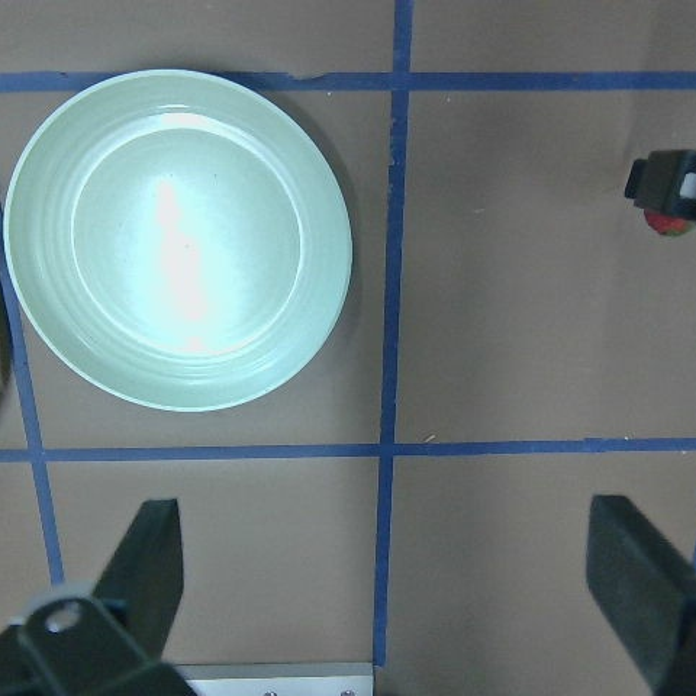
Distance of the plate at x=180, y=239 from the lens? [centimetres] ~40.4 centimetres.
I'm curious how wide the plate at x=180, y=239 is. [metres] ~0.196 metres.
